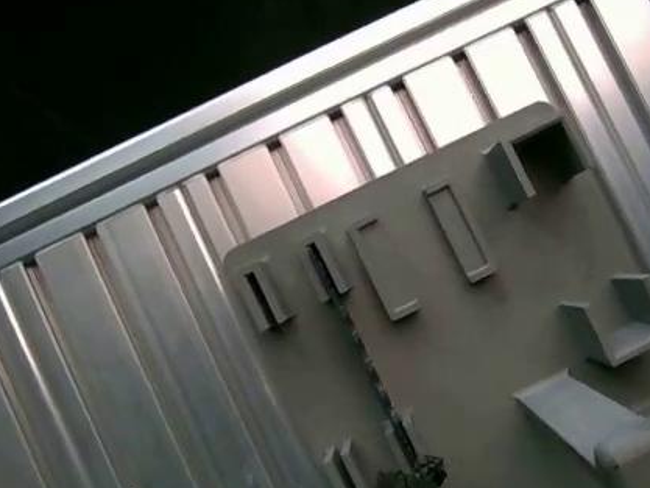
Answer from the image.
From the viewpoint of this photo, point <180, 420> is 358 mm away.
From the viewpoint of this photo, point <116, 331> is 363 mm away.
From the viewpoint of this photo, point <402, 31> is 355 mm away.
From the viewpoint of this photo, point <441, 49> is 354 mm away.
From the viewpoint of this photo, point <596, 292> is 335 mm away.
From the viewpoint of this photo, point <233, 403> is 355 mm away.
